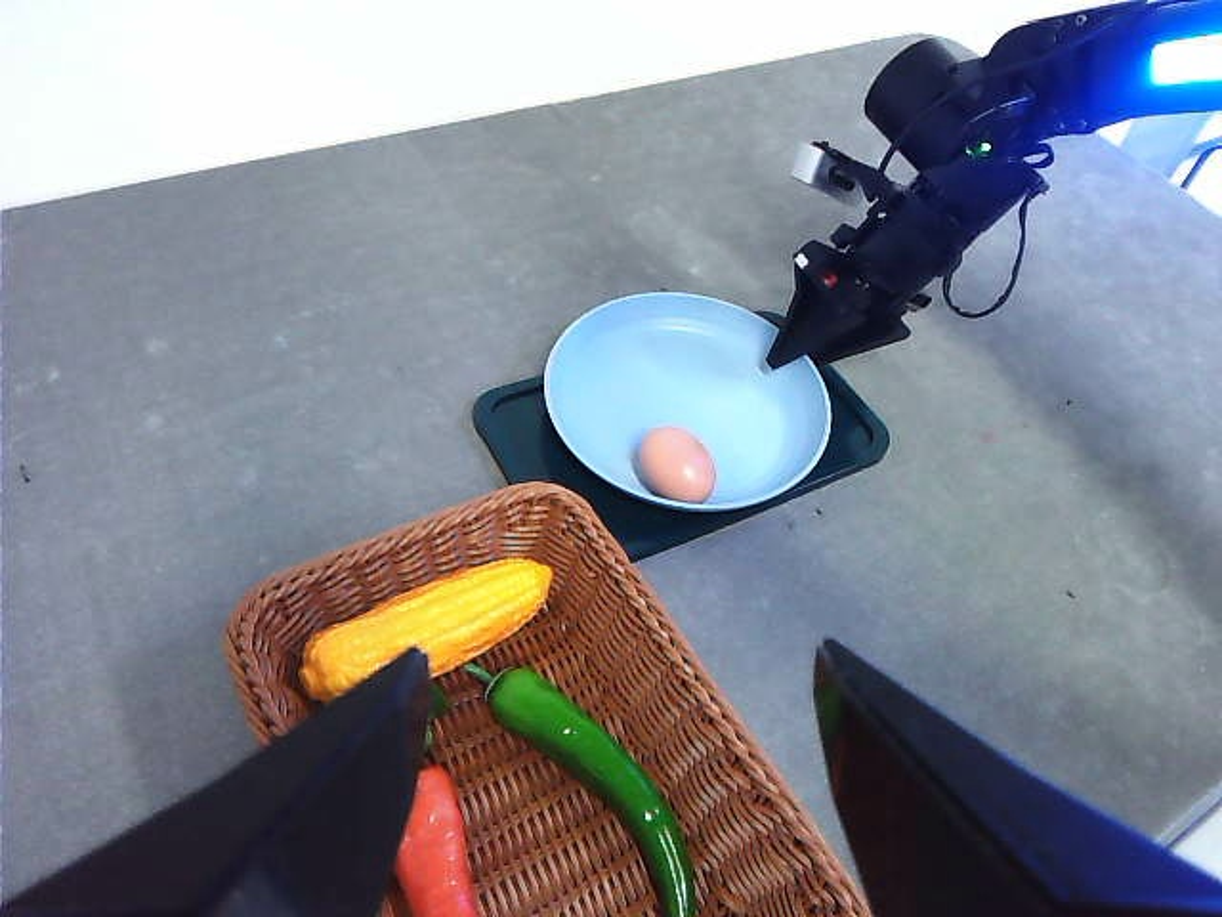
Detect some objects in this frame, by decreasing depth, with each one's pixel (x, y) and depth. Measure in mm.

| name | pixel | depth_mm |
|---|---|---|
| light blue plate | [629, 365] | 650 |
| black tray | [514, 423] | 604 |
| pink egg | [673, 463] | 552 |
| yellow corn cob | [455, 618] | 445 |
| green chili pepper | [522, 700] | 433 |
| brown basket | [541, 843] | 423 |
| red chili pepper | [432, 870] | 379 |

